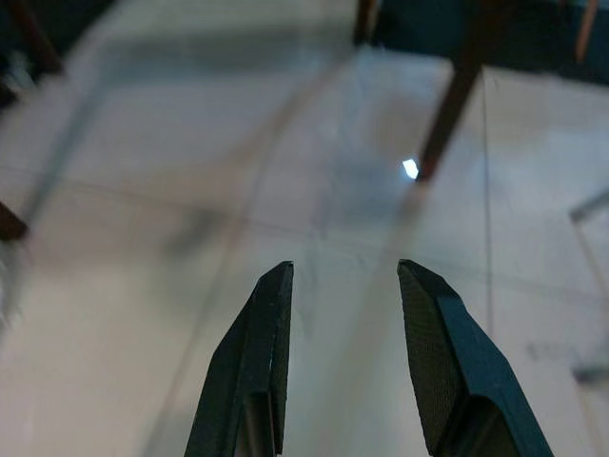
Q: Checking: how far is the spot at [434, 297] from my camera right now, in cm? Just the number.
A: 8
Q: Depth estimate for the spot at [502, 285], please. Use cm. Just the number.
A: 80
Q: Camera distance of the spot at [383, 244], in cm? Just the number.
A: 83
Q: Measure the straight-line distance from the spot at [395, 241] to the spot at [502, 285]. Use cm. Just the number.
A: 24
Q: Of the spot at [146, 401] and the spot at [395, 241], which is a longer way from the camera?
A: spot at [395, 241]
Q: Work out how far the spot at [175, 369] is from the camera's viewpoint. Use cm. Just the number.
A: 68
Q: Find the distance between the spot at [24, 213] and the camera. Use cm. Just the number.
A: 86
